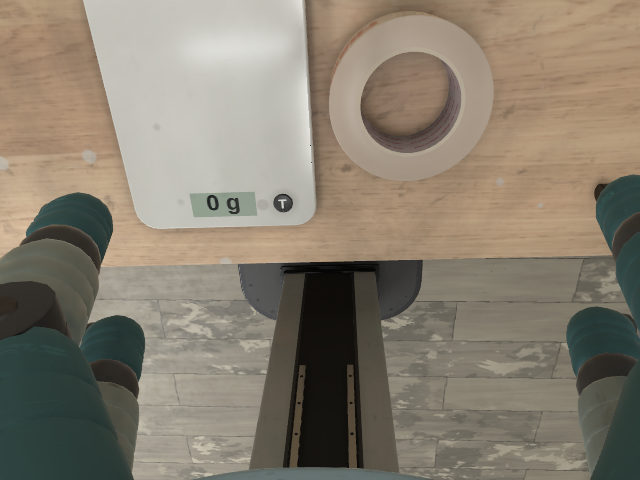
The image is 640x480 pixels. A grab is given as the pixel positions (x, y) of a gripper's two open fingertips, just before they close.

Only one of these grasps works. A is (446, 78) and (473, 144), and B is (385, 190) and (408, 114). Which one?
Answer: B

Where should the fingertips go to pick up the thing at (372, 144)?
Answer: [[423, 107], [497, 117]]

